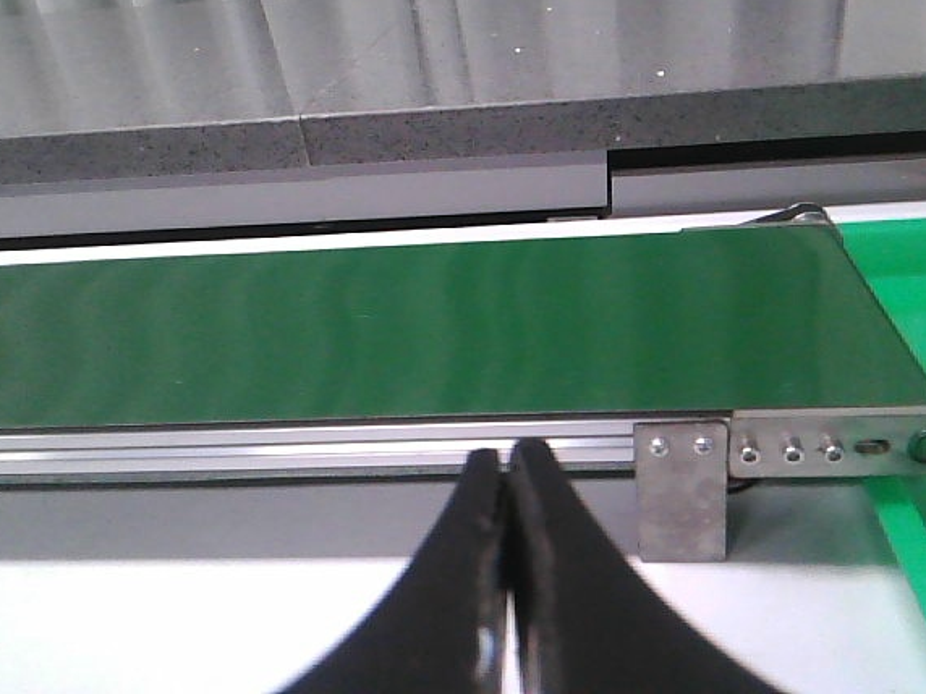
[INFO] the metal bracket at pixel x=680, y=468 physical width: 1.3 inches
